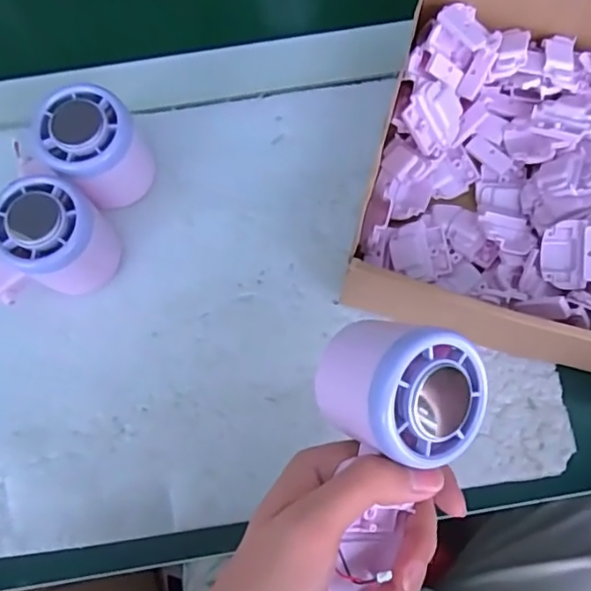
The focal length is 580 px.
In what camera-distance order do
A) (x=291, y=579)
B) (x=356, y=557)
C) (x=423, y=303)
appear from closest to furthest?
(x=291, y=579)
(x=356, y=557)
(x=423, y=303)

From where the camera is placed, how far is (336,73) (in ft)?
1.486

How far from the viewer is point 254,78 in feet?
1.464

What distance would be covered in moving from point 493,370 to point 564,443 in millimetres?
59

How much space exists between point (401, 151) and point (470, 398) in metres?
0.194

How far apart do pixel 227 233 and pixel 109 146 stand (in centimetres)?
8.3

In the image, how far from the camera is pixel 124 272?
1.252ft

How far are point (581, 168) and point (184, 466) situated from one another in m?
0.295

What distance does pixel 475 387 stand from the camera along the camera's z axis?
0.748 feet

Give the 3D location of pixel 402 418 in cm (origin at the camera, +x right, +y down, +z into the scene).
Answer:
(4.1, 4.7, 21.4)

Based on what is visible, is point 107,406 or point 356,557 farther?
point 107,406

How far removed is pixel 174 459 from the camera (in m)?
0.348

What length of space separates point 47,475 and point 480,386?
260mm

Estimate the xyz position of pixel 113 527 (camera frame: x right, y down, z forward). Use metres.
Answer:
(-0.107, 0.137, 0.341)

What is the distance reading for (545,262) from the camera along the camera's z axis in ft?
1.073

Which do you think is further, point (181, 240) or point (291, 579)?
point (181, 240)

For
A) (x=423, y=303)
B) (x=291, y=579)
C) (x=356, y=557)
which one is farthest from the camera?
(x=423, y=303)

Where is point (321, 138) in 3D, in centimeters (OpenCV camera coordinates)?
(1.8, -10.4, 39.5)

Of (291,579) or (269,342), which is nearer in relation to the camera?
(291,579)

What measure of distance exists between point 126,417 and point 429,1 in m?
0.313

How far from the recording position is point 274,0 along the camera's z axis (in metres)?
0.482

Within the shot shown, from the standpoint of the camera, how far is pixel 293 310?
1.190 feet

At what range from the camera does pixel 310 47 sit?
0.445 m
